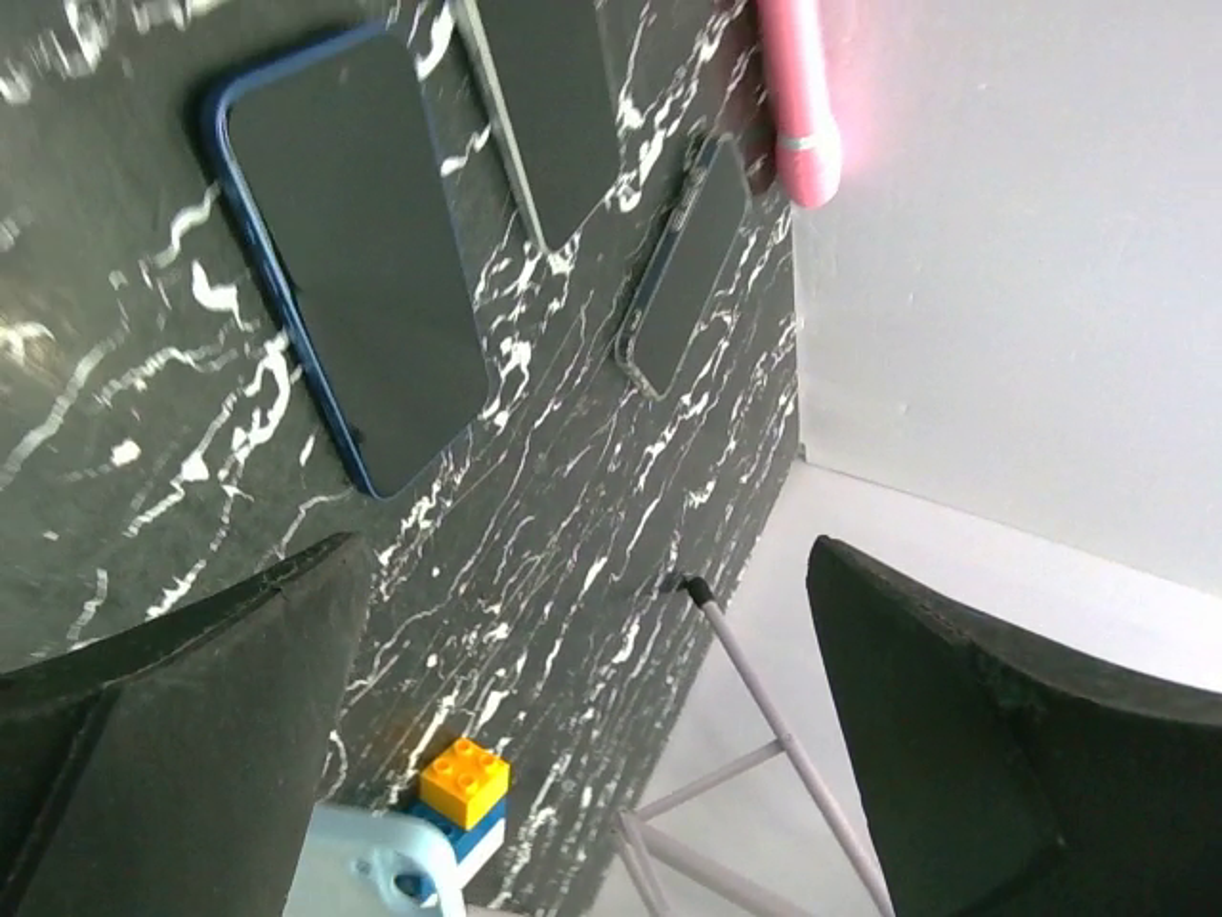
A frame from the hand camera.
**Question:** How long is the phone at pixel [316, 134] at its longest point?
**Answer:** 14.4 cm

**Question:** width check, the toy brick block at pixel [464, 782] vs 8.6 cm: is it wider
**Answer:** nope

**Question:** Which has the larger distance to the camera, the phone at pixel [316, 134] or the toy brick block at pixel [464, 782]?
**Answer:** the toy brick block

